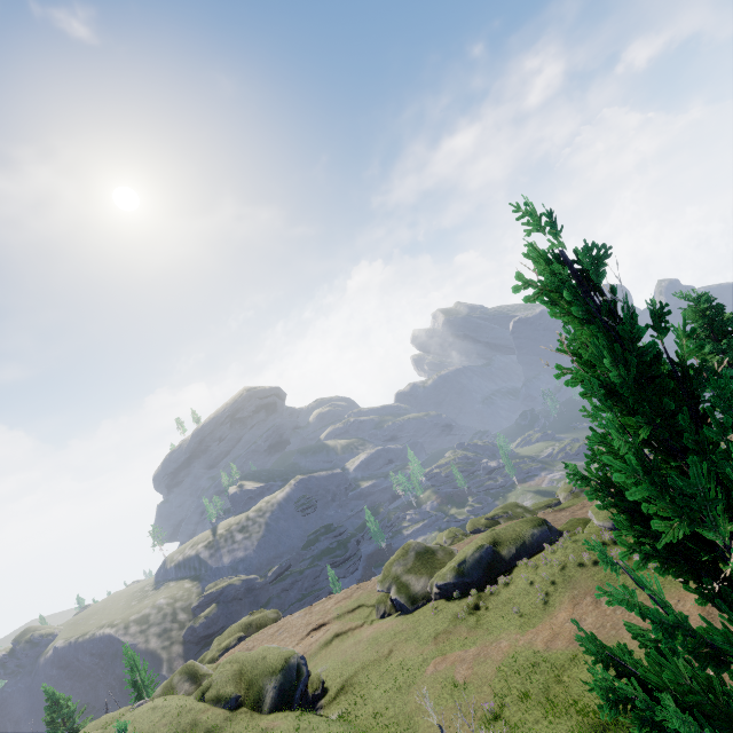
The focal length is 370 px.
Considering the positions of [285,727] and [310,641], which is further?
[310,641]

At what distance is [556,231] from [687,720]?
3.54 meters

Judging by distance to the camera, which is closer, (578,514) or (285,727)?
(285,727)

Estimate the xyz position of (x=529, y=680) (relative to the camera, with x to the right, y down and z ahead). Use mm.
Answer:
(8865, 17076, 19906)

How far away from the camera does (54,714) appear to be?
4378 centimetres

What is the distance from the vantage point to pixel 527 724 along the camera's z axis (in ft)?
55.4

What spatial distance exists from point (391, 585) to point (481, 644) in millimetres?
15167

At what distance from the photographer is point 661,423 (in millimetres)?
2906

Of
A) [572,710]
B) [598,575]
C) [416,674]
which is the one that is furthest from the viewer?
[416,674]

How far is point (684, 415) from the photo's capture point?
293 centimetres

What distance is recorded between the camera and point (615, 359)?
9.58ft

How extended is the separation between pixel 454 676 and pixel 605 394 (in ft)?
94.7

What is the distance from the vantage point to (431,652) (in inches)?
1099

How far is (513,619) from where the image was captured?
85.0 ft

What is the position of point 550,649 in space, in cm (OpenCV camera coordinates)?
(1068, 1647, 2130)

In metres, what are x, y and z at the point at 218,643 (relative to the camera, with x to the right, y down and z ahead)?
(-23.62, 44.05, 58.38)

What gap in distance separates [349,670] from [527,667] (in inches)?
734

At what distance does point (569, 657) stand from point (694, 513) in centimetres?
2341

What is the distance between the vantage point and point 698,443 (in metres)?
2.80

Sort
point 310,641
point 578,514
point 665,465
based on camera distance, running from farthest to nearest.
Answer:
point 578,514 > point 310,641 > point 665,465

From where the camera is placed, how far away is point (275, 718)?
26.9m

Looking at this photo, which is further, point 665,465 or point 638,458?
point 665,465

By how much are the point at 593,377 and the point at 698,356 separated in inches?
1257
